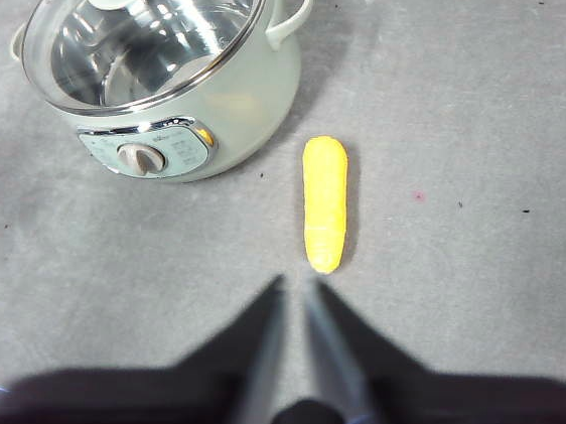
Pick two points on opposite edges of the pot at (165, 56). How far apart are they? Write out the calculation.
Physical size ~ 25.7 cm
Edge pixels: (24, 68), (299, 68)
Size in pixels = 299 - 24 = 275 px
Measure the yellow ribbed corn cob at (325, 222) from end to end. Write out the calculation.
Physical size ~ 13.0 cm
Edge pixels: (325, 136), (325, 273)
Size in pixels = 273 - 136 = 137 px
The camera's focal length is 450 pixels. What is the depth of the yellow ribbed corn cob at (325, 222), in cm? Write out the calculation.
Depth = focal length * physical size / size in pixels = 450 * 13.0 / 137 = 42.7 cm
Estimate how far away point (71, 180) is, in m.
0.518
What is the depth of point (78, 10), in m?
0.460
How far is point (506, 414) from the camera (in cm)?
5.4
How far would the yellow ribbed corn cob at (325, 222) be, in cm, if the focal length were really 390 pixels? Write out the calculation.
Depth = focal length * physical size / size in pixels = 390 * 13.0 / 137 = 37.0 cm
